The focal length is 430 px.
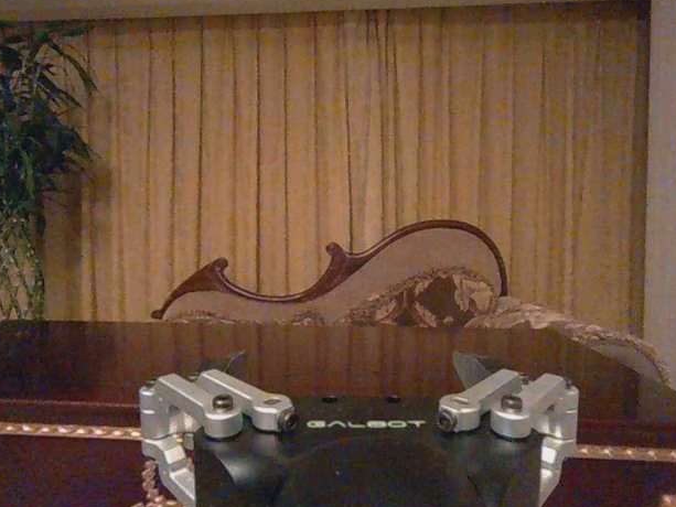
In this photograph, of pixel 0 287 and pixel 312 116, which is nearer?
pixel 0 287

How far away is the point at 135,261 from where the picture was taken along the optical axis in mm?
2668

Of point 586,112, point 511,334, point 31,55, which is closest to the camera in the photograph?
point 511,334

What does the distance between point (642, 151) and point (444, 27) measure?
4.367ft

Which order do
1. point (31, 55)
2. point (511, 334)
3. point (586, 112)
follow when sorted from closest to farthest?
point (511, 334) < point (31, 55) < point (586, 112)

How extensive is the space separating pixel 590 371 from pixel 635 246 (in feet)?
7.75

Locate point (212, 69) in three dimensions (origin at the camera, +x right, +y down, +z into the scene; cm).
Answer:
(-76.3, -111.5, 260.4)

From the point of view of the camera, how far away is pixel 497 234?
2.54m

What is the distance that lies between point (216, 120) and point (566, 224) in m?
2.16

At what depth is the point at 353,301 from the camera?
198.3 cm

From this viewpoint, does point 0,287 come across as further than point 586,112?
No

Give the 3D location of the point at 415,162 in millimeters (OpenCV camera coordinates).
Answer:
(454, -536, 2555)

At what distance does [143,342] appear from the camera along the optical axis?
2.429 ft

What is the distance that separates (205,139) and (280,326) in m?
2.08

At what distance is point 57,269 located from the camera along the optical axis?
8.774 ft

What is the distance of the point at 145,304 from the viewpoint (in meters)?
2.68

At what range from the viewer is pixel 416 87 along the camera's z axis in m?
2.56

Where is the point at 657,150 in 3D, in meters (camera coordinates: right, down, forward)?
(1.500, -0.484, 2.037)

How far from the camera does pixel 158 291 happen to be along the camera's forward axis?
8.783ft

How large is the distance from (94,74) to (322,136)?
147.7cm

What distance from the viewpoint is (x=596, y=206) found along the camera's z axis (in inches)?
99.18

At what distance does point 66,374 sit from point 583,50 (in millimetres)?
2966
